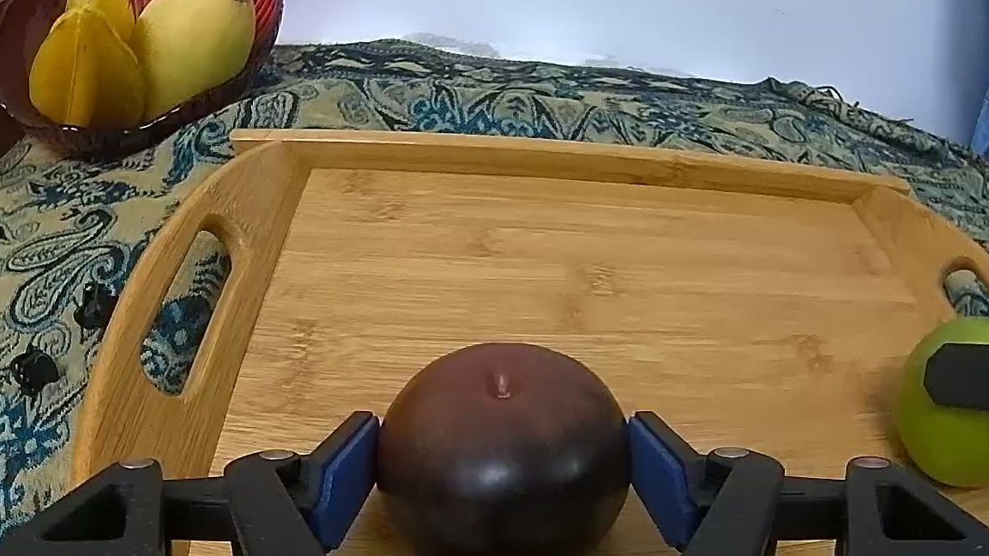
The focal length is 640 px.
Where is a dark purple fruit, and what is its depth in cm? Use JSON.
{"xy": [503, 470], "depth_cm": 12.4}
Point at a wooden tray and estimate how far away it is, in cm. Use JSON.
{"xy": [597, 277], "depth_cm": 26.3}
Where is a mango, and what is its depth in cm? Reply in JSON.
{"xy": [194, 33], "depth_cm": 33.0}
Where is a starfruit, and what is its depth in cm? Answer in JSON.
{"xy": [82, 63], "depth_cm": 29.0}
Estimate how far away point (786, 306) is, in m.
0.26
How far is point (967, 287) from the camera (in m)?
0.30
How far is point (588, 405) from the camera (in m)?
0.14
